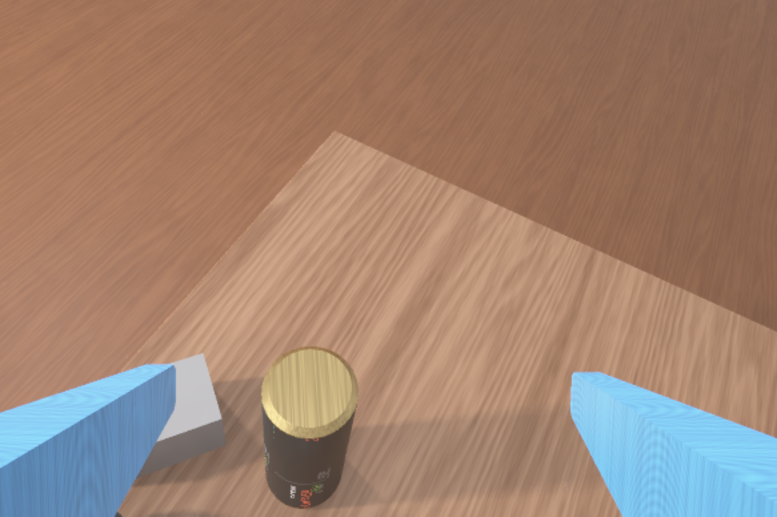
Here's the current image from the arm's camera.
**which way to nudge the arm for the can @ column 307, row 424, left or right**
I'd say left.

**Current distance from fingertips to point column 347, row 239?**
43.2 centimetres in a straight line.

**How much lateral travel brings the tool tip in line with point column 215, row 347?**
12.6 centimetres left, more or less.

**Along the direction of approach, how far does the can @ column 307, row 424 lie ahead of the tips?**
17.3 centimetres along the approach axis.

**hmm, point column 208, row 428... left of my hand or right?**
Left for point column 208, row 428.

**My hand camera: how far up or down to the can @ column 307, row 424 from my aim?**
8.6 centimetres down relative to the gripper axis.

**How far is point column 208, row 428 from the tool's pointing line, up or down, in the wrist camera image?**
Around 12.6 centimetres down, I think.

